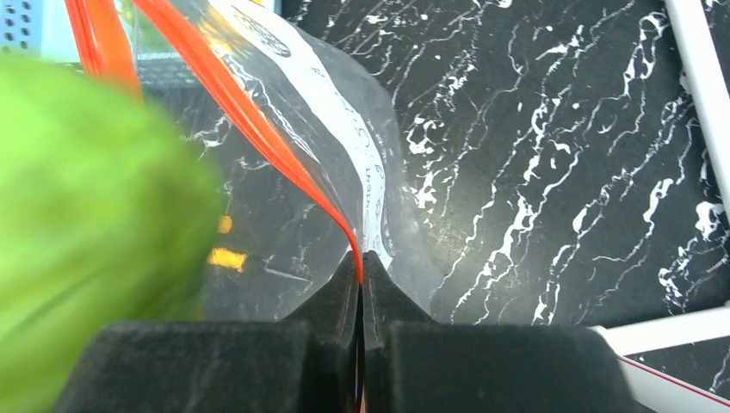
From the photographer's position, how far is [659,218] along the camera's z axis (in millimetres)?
380

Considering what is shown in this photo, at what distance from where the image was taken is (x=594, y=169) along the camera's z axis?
38.6cm

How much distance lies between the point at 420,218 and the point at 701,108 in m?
0.306

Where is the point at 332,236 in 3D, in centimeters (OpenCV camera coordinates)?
(-3.4, 2.7, 38.7)

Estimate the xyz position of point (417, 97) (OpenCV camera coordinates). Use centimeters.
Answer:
(5.5, -12.1, 39.9)

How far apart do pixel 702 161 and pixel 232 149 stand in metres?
0.492

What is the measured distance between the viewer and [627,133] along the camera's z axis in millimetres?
389

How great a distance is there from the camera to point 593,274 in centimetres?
37.6

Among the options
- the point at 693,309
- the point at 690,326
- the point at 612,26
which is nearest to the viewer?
the point at 690,326

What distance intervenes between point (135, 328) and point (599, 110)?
0.463 meters

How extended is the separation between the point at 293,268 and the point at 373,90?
205 millimetres

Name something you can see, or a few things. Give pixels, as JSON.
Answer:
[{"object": "bag", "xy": [326, 146]}]

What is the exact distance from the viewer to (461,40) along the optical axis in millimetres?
404

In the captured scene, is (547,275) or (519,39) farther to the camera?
(519,39)

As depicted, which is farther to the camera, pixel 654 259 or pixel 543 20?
pixel 543 20

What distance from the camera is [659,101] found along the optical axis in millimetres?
392

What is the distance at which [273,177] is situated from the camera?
0.394 meters

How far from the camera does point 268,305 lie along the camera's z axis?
38.2cm
